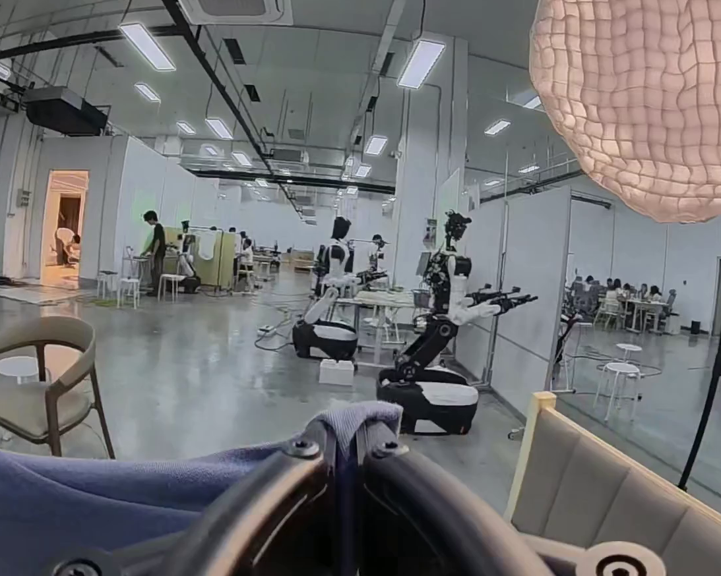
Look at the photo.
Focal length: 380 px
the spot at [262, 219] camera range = 7.19 m
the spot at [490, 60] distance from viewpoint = 5.74 m
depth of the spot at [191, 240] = 6.70 m
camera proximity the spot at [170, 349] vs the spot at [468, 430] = the spot at [468, 430]
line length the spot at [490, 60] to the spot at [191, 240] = 6.58 m
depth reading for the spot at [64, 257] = 5.88 m
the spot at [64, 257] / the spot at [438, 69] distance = 7.85 m
